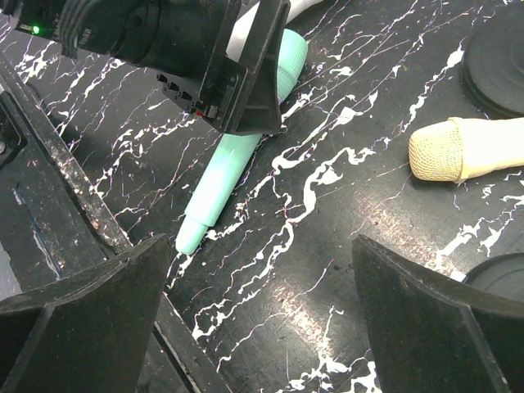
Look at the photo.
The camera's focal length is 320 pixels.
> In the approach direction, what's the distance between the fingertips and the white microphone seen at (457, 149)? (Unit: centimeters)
approximately 9.2 cm
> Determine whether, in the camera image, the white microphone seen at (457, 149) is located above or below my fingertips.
above
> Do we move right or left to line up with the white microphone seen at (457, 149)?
right
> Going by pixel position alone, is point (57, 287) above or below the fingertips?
below
